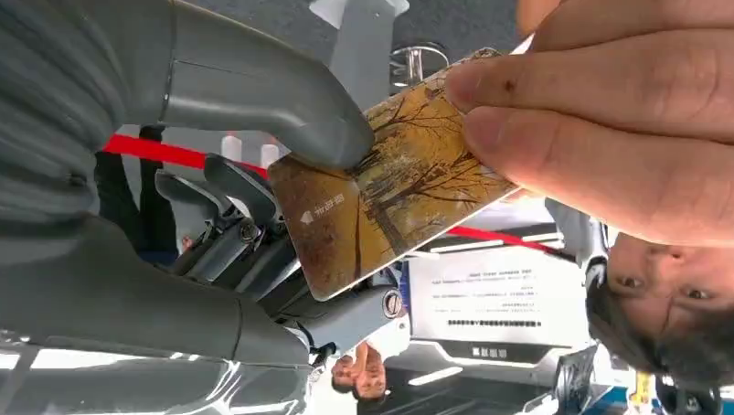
the point at (375,368) depth estimate = 2.16 m
the point at (681,409) depth (from camera) = 1.46 m
farthest of the point at (349,409) and the point at (601,257) = the point at (349,409)
